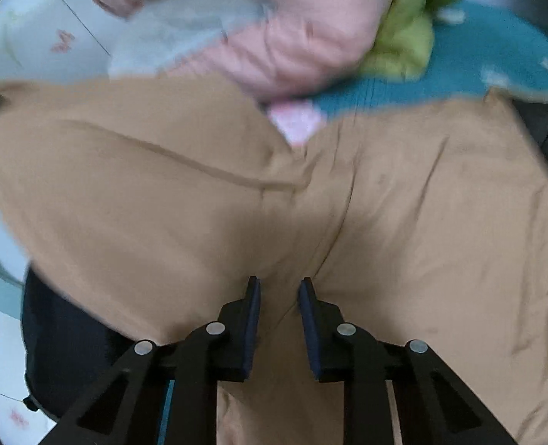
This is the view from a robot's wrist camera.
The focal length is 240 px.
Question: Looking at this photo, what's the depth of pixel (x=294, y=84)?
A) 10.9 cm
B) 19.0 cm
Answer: B

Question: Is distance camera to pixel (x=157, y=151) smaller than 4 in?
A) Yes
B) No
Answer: B

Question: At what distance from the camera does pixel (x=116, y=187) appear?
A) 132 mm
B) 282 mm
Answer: A

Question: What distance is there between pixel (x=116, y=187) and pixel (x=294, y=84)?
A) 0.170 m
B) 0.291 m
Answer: A

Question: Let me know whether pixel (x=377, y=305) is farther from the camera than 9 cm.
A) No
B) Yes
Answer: B

